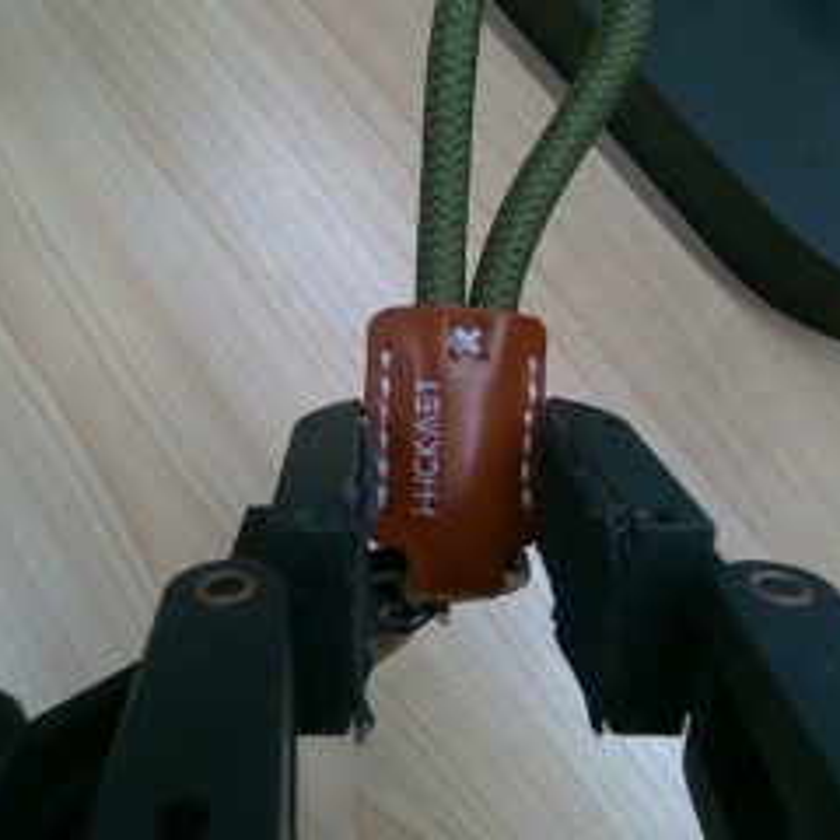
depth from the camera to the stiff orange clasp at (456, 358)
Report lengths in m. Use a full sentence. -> The range from the camera to the stiff orange clasp at (456, 358) is 0.097 m.
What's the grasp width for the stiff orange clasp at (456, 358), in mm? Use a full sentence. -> A gripper closing on the stiff orange clasp at (456, 358) needs an opening of about 21 mm.
